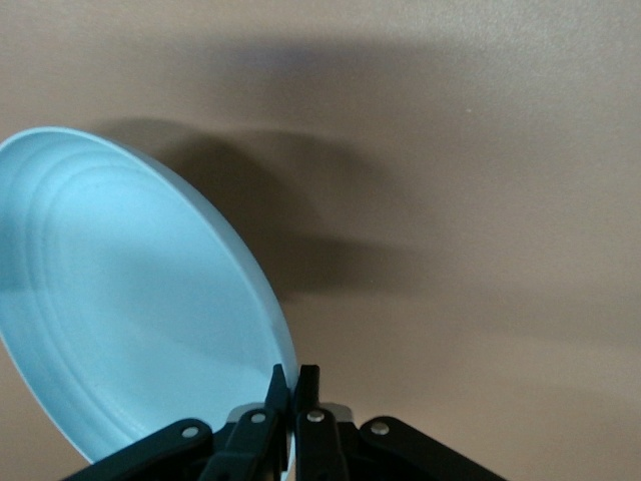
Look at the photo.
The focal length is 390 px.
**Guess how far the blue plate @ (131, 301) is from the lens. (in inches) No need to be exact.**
Roughly 8in.

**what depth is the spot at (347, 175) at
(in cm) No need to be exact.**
Roughly 20cm.

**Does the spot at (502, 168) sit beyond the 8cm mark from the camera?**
yes

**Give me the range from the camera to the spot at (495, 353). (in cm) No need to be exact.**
About 23cm from the camera.

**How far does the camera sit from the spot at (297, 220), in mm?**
Around 217mm.

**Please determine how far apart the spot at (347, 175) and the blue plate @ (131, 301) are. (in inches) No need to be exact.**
roughly 5in

